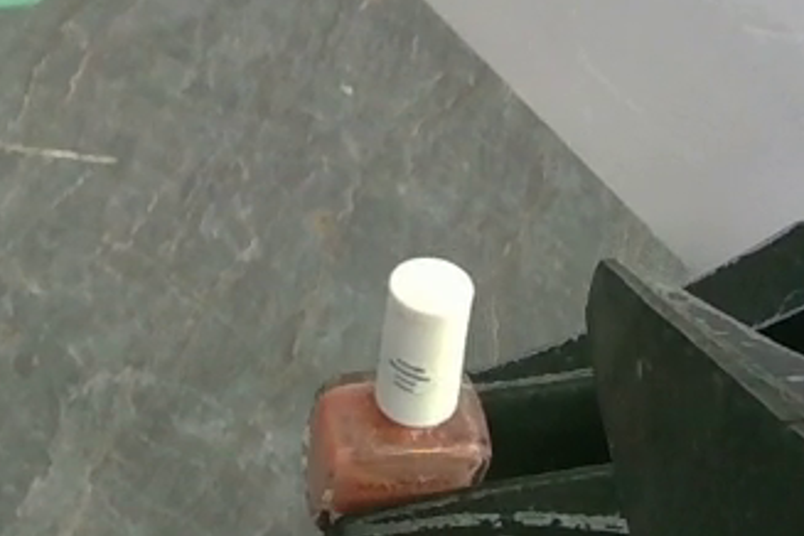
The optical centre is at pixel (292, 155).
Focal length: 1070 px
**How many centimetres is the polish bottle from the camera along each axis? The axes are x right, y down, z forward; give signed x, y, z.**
(2.2, 5.7, 21.1)

